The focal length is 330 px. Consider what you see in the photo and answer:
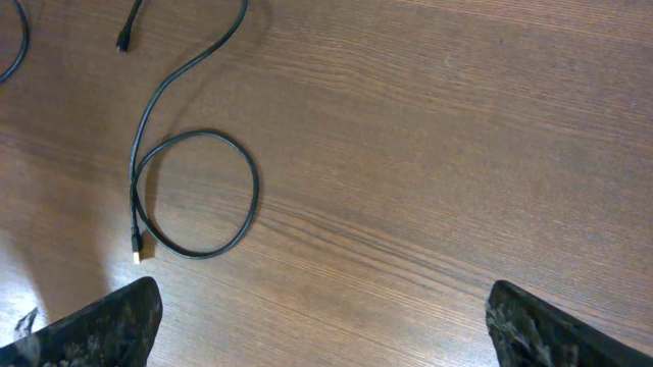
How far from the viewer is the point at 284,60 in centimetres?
36.3

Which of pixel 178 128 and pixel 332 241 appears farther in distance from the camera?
pixel 178 128

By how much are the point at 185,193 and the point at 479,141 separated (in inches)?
12.43

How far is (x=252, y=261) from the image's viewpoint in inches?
13.90

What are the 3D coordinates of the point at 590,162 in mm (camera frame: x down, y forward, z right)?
(-18, 305, 248)

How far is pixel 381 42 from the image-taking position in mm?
346

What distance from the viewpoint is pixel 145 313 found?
0.088 meters

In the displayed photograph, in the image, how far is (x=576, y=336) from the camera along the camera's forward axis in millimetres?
64

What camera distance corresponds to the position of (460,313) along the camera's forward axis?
315 millimetres

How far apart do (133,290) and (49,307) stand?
43.3 cm

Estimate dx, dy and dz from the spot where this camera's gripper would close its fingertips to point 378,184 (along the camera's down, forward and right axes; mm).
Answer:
(-33, 242, 55)

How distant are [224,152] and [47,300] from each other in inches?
11.13

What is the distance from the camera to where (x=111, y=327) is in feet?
0.244

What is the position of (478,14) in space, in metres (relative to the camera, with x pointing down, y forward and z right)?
(-0.169, 0.331, 0.156)

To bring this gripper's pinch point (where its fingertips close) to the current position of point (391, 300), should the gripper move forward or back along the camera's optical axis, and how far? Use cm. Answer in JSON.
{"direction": "forward", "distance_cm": 23.2}

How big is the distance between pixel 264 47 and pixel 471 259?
310 millimetres

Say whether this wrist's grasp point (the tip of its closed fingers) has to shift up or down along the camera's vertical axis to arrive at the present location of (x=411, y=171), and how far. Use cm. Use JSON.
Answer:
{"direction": "up", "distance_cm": 4.5}

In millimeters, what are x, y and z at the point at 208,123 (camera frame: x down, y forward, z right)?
(-66, 372, -129)

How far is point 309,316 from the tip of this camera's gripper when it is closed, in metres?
0.266

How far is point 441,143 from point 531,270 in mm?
146

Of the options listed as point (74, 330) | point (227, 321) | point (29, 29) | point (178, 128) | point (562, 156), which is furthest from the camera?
point (29, 29)

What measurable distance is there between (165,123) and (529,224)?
398mm

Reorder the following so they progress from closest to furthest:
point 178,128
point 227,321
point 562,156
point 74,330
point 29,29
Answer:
point 74,330 → point 562,156 → point 227,321 → point 178,128 → point 29,29

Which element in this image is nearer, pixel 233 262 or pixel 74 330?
pixel 74 330

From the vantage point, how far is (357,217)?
0.338 m

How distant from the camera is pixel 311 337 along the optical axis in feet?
1.107
